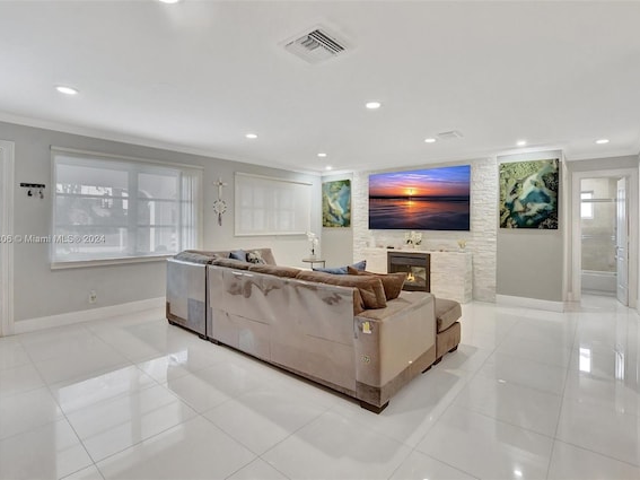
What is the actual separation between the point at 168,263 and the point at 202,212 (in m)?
1.54

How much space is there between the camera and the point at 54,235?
431 centimetres

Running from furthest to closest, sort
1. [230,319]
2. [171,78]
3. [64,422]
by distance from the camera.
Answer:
1. [230,319]
2. [171,78]
3. [64,422]

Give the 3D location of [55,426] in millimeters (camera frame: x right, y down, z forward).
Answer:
(-1709, 1205, 2243)

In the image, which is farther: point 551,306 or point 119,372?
point 551,306

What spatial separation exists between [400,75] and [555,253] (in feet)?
13.5

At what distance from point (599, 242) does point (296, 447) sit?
26.0 feet

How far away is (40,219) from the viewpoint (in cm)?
420

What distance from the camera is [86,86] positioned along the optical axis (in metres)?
3.05

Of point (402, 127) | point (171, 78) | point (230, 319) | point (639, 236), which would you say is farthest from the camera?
point (639, 236)

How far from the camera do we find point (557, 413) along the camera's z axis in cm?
238

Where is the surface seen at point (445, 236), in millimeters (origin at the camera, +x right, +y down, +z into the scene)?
(2289, -63, 6302)

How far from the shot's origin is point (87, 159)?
4.54 meters

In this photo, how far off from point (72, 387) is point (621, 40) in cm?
466

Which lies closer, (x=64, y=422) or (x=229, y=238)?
(x=64, y=422)

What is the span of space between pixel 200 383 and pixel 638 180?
6727mm

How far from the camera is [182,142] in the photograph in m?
5.16

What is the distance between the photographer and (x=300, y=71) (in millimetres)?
2729

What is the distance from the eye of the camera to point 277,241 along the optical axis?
7.18 metres

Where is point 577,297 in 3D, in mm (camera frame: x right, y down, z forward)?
(4383, 980, 5862)

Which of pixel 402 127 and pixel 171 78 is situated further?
pixel 402 127

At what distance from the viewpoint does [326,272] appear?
3008 millimetres

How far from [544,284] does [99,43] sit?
241 inches
